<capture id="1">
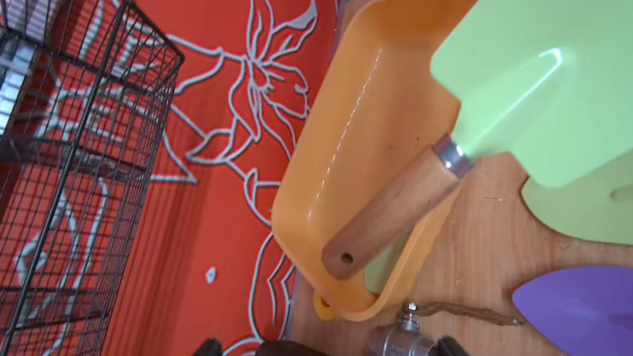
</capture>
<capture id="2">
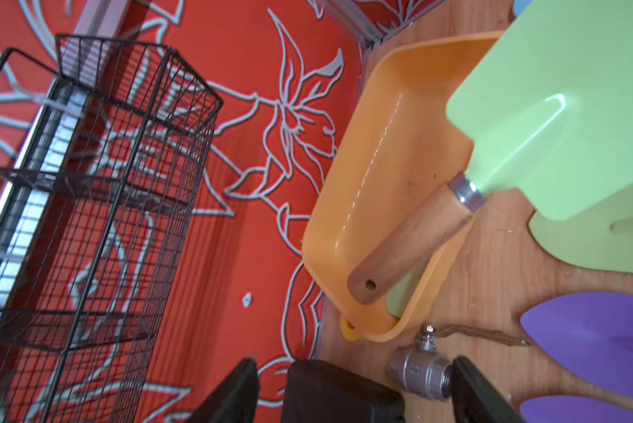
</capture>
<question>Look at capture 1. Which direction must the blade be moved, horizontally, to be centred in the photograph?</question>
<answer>Left</answer>
